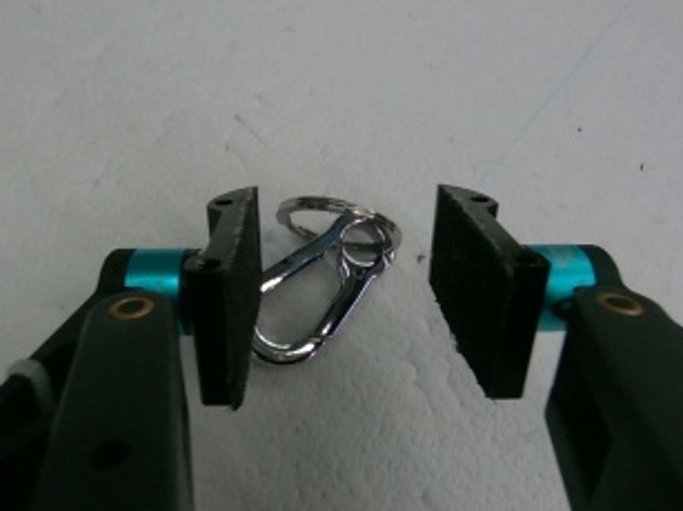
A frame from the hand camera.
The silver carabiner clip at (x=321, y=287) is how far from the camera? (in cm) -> About 12.3 centimeters.
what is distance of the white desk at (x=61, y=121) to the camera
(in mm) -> About 120 millimeters.
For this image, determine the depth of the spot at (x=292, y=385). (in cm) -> About 11.0 centimeters.
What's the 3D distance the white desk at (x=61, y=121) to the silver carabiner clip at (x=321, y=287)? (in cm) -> About 8.1 centimeters.
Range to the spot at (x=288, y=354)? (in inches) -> About 4.4 inches.
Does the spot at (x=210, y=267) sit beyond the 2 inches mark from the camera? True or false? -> True.
